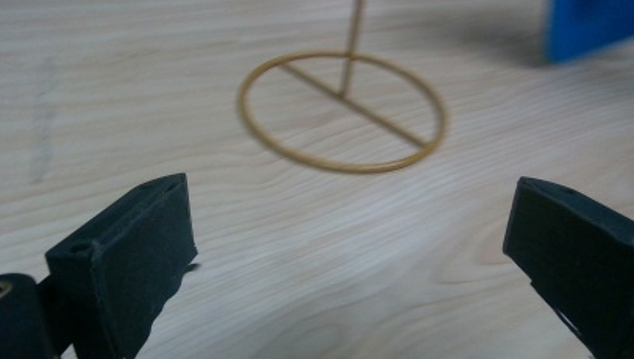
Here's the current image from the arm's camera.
Input: Give me the depth of point column 105, row 220.
Output: Its depth is about 6.6 cm.
Input: Distance between point column 342, row 11 and point column 241, row 175 please
Output: Best guess: 29.1 cm.
Input: is the camera less than 26 cm away from point column 241, row 175
Output: Yes.
Input: What's the distance from my viewpoint to point column 342, row 11?
Output: I'd estimate 40.2 cm.
Input: Which one is more distant from the lens: point column 448, row 50 or point column 344, row 91?
Output: point column 448, row 50
Input: How far does the camera sit from point column 44, row 159?
Output: The camera is 19.9 cm from point column 44, row 159.
Input: What's the camera depth reading for point column 69, row 44?
Output: I'd estimate 29.4 cm.
